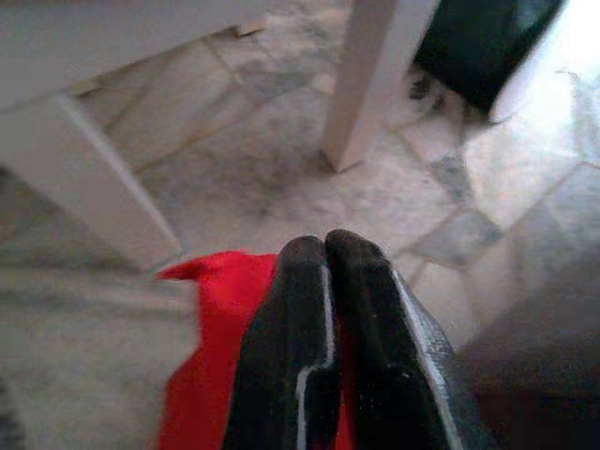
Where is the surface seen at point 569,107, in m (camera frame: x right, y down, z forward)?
(0.521, -0.233, 0.743)

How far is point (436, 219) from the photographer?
60.5 cm

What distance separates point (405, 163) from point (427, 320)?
1.973ft

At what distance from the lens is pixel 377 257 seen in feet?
0.25

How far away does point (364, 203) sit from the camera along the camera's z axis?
1.928ft

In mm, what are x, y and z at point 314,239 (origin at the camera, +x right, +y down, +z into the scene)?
(2, 3, 88)

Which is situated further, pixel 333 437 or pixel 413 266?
pixel 413 266

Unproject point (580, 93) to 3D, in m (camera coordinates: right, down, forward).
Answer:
(0.556, -0.267, 0.761)

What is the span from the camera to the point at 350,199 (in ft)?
1.90

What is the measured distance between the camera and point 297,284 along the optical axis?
67 mm

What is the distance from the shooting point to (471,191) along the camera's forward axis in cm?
64.9

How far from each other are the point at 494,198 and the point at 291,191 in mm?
359

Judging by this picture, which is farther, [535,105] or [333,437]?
[535,105]

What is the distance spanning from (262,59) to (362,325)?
0.68 m

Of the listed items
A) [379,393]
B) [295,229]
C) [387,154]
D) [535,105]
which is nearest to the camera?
[379,393]

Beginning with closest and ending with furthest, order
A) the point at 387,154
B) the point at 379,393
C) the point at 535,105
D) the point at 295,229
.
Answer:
the point at 379,393, the point at 295,229, the point at 387,154, the point at 535,105

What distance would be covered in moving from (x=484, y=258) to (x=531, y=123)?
0.32m

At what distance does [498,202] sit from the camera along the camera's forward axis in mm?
646

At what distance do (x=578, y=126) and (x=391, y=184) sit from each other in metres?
0.42

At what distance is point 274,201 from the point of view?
1.762 ft

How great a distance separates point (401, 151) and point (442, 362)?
2.036 feet

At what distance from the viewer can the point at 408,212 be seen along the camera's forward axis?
59.9cm
